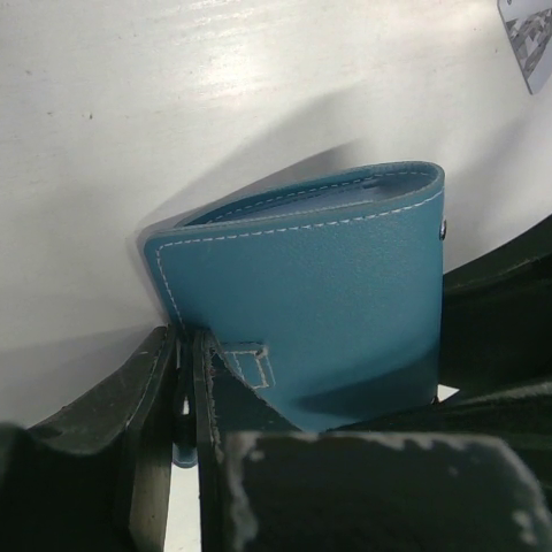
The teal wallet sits 4.1 cm from the gripper's fingertips.
